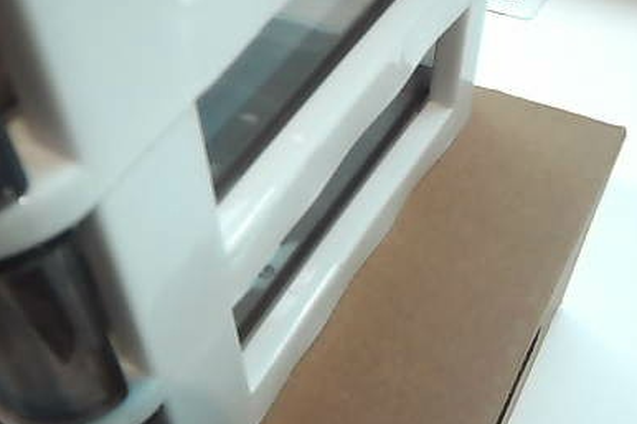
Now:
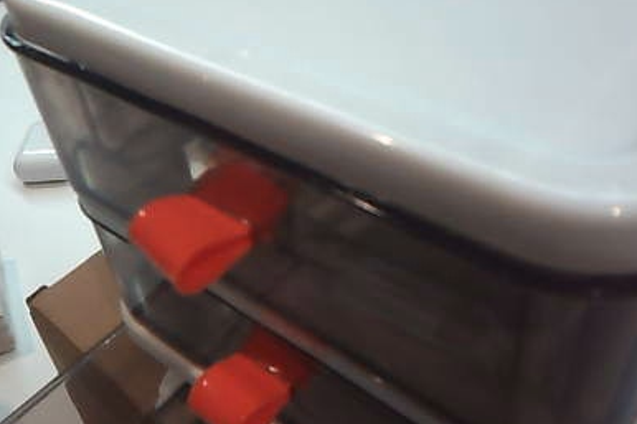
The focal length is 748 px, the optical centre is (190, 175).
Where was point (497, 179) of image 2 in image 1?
out of view
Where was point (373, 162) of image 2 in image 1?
out of view
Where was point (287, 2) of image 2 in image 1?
out of view
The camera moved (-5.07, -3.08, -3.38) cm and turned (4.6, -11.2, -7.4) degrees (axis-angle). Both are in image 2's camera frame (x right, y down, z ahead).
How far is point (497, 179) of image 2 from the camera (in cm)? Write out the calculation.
Match in image 1: out of view, so can't triangulate
Depth: about 8.7 cm
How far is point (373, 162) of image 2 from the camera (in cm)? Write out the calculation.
Match in image 1: out of view, so can't triangulate
Depth: about 9.7 cm
